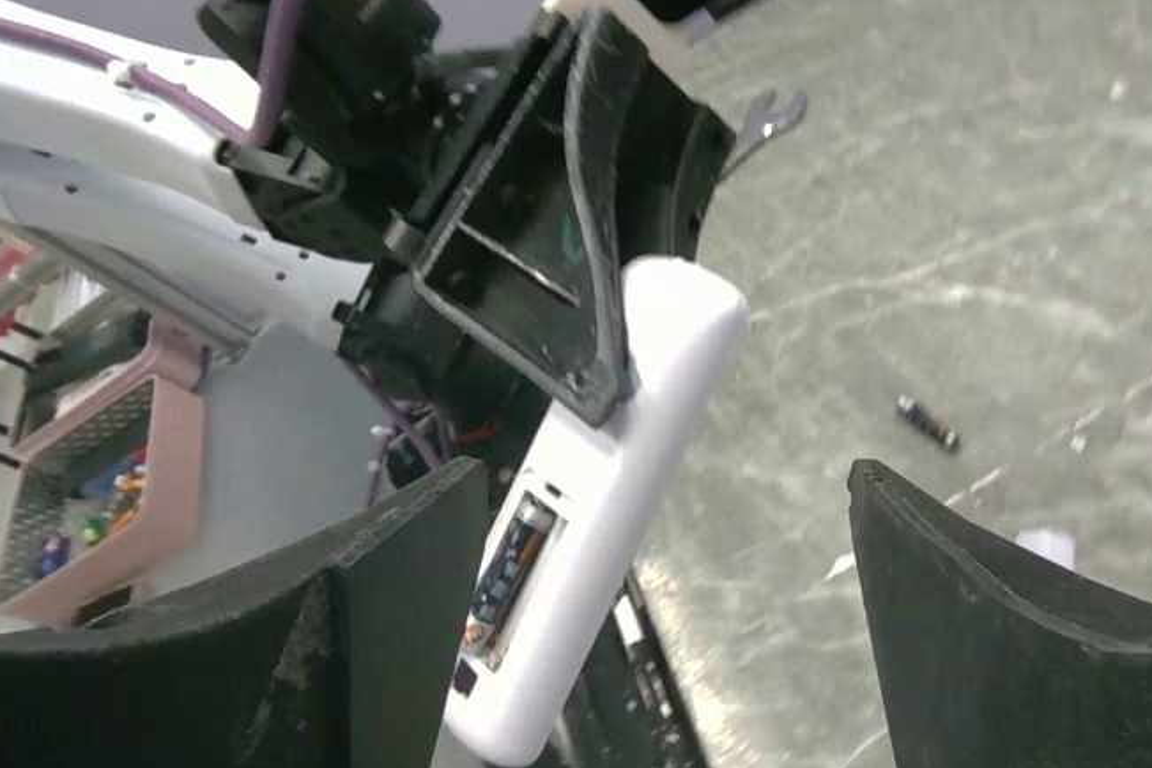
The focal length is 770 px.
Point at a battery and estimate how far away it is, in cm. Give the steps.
Location: (531, 524)
Edges: (467, 650), (541, 503)
Apparent size = √((541 − 467)² + (650 − 503)²) = 165 px
True size ≈ 4.3 cm
Depth = focal length × true size / apparent size = 770 × 4.3 / 165 = 20.1 cm
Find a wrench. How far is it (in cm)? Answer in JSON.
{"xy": [765, 122], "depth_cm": 62.5}
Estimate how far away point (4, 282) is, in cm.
108.1
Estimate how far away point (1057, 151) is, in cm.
50.2
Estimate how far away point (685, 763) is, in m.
0.404
